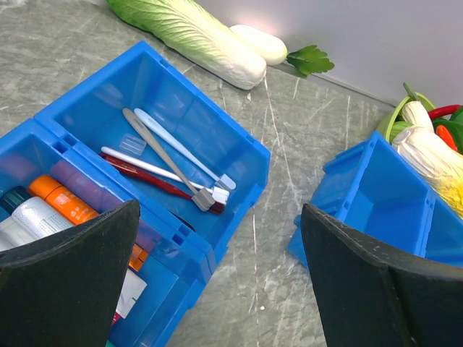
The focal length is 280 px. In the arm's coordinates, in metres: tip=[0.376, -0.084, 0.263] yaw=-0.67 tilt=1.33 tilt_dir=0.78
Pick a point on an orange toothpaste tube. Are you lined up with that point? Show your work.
Orange toothpaste tube: pixel (47, 188)
Going straight down, the gripper lands at: (141, 259)
Offset right in the image ≈ -0.111 m
Offset up in the image ≈ 0.065 m
Image right, in the arm's axes = (cos(yaw), sin(yaw)) = (cos(-0.67), sin(-0.67)) = (0.784, -0.621)
Image up, in the arm's axes = (-sin(yaw), cos(yaw)) = (0.621, 0.784)
Move = offset right · image right + offset up · image up = -0.111 · (0.784, -0.621) + 0.065 · (0.621, 0.784) = (-0.047, 0.120) m
Target = tip + move = (0.376, -0.084) + (-0.047, 0.120) = (0.329, 0.036) m
Distance to move = √((-0.047)² + 0.120²) = 0.129 m
Lined up (within 0.02 m)? 0.129 ≥ 0.02, so no
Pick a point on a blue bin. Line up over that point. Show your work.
Blue bin: pixel (58, 144)
Going straight down, the gripper lands at: (141, 259)
Offset right in the image ≈ -0.101 m
Offset up in the image ≈ 0.084 m
Image right, in the arm's axes = (cos(yaw), sin(yaw)) = (cos(-0.67), sin(-0.67)) = (0.784, -0.621)
Image up, in the arm's axes = (-sin(yaw), cos(yaw)) = (0.621, 0.784)
Move = offset right · image right + offset up · image up = -0.101 · (0.784, -0.621) + 0.084 · (0.621, 0.784) = (-0.027, 0.129) m
Target = tip + move = (0.376, -0.084) + (-0.027, 0.129) = (0.349, 0.045) m
Distance to move = √((-0.027)² + 0.129²) = 0.132 m
Lined up already (within 0.02 m)? 0.132 ≥ 0.02, so no
